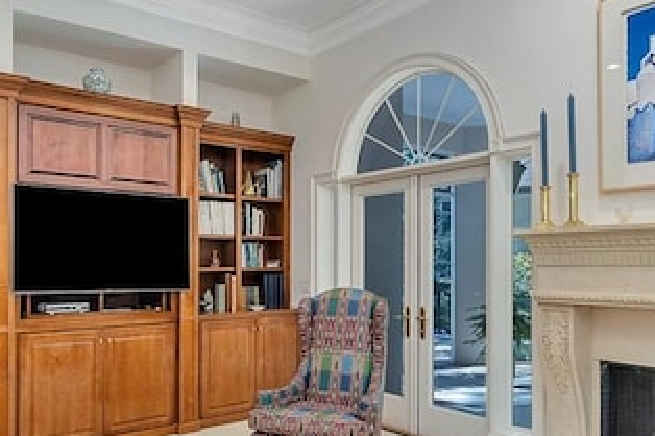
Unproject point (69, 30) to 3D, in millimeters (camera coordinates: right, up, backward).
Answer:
(-1794, 1288, -4333)

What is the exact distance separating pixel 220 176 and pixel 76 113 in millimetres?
1338

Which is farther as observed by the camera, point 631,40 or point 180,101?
point 180,101

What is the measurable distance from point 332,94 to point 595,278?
109 inches

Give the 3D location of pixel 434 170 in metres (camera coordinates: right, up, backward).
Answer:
(0.77, 0.33, -4.50)

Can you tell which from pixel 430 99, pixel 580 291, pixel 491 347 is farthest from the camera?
pixel 430 99

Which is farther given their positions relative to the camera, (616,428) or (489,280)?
(489,280)

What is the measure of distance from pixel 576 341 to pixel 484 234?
1068 millimetres

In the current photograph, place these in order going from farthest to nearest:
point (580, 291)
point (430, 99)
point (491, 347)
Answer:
point (430, 99) → point (491, 347) → point (580, 291)

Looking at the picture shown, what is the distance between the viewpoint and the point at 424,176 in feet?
15.2

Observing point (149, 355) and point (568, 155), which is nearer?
point (568, 155)

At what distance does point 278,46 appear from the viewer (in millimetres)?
5294

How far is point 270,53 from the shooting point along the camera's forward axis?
5.24 m

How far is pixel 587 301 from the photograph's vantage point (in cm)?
322

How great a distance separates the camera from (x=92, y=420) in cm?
405

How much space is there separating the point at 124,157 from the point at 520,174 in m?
2.73

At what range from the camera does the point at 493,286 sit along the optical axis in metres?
3.96

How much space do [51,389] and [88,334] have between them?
1.40 feet

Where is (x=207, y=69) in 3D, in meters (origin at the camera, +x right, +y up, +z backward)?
(-1.01, 1.22, -5.21)

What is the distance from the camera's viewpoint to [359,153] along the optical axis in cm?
521

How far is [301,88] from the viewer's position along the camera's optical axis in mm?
5622

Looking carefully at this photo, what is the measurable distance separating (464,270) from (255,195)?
2.02m

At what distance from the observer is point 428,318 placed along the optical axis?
14.9ft
